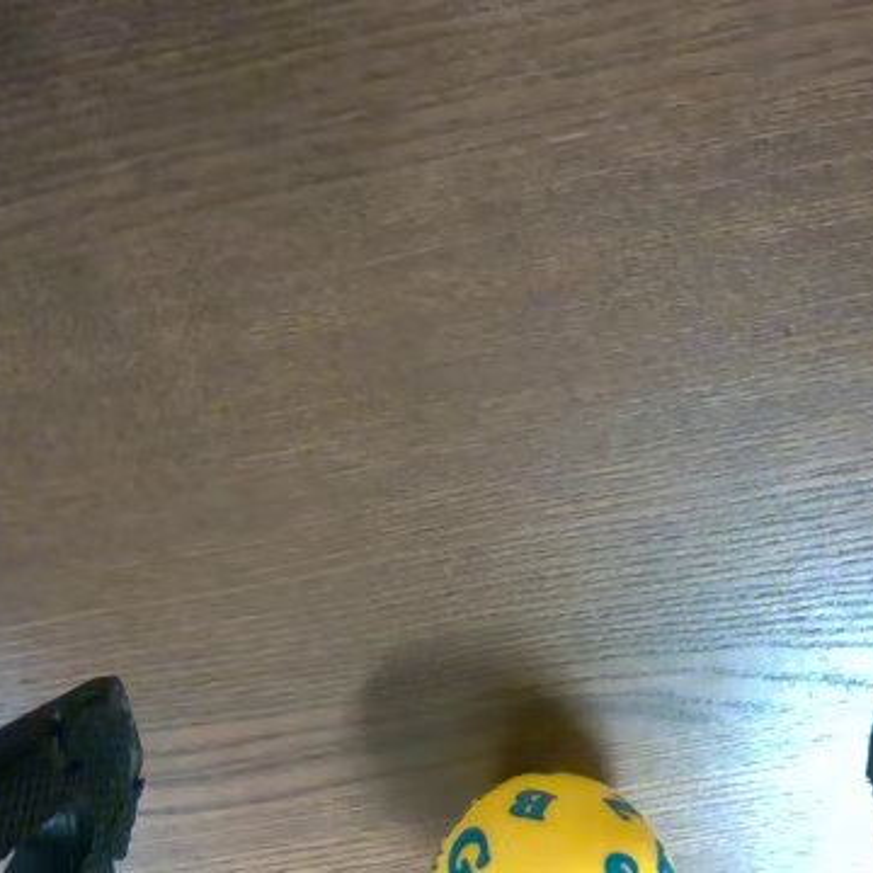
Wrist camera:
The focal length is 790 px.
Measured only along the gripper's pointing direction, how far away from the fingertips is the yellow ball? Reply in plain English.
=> Something like 6.4 centimeters.
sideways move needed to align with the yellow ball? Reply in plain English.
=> 0.9 centimeters to the right, more or less.
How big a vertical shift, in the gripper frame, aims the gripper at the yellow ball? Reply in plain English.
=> Estimate: 9.7 centimeters down.
